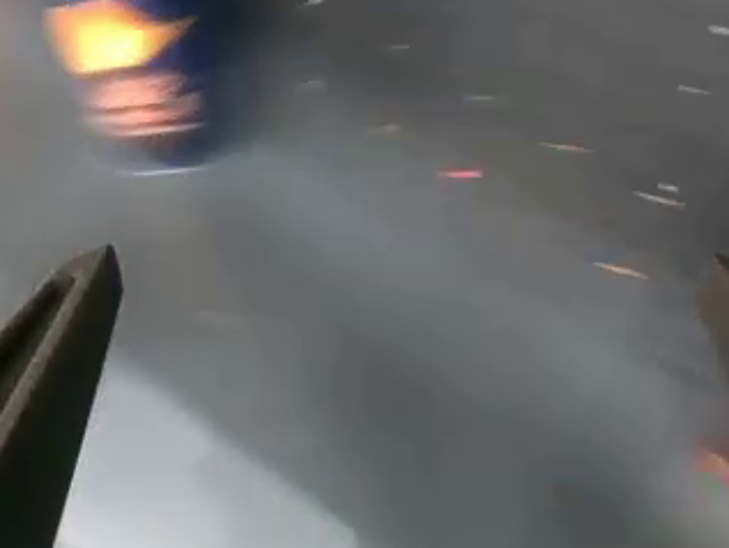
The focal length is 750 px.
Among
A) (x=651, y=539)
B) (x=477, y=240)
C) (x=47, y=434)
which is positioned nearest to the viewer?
(x=47, y=434)

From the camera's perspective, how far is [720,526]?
26.7cm

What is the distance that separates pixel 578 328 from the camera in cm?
30.3

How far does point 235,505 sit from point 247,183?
0.153m

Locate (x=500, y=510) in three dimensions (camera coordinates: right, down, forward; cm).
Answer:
(5.3, 9.2, 28.9)

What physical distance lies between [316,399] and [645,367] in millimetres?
132

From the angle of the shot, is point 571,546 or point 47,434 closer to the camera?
point 47,434

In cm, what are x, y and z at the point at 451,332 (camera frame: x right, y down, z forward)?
(3.7, 2.5, 31.4)

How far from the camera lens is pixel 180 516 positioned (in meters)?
0.315

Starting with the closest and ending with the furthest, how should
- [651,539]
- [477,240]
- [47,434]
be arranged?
[47,434], [651,539], [477,240]

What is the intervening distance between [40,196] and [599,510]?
300mm

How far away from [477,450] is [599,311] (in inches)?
2.90

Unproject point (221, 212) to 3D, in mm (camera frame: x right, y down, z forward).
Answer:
(-68, -29, 362)

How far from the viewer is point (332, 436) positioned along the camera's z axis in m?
0.315

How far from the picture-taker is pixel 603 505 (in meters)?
0.278

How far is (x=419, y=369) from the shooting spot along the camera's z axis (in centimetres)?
30.7

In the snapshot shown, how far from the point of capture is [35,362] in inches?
3.46

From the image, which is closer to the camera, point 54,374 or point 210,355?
point 54,374

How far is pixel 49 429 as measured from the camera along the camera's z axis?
8.9cm

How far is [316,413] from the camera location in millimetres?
318

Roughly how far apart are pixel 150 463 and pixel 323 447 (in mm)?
78

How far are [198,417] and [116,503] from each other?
5.0 cm
